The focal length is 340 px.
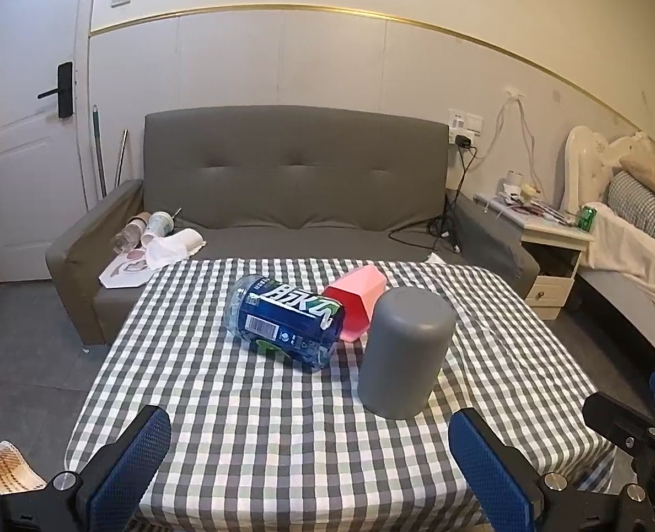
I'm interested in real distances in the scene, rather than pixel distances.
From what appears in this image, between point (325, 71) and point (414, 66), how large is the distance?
0.361m

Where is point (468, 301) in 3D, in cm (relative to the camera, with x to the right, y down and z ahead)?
(21.3, 4.8, 48.0)

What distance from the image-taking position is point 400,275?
1.700ft

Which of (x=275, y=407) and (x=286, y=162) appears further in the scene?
(x=286, y=162)

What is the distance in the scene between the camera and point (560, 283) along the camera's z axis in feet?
4.251

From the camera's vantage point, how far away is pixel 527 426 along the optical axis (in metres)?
0.270

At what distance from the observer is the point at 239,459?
226 mm

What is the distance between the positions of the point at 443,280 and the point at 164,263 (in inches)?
30.09

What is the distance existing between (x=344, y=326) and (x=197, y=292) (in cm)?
21.2

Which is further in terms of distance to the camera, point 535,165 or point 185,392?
point 535,165

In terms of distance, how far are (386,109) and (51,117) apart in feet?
4.725

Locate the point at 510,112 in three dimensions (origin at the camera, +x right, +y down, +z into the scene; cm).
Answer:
(83.7, -73.0, 128.3)

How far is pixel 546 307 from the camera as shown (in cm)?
134.8

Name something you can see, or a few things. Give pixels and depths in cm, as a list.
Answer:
- grey sofa (294, 200): 122.7 cm
- checked tablecloth (267, 432): 25.3 cm
- grey cup (406, 352): 24.6 cm
- pink cup (359, 300): 35.0 cm
- blue bottle (286, 322): 30.8 cm

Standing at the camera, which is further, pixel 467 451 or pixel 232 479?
pixel 232 479

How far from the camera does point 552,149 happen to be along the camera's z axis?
4.488 feet

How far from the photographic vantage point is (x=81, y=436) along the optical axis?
0.210 meters

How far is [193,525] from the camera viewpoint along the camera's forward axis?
7.13 inches
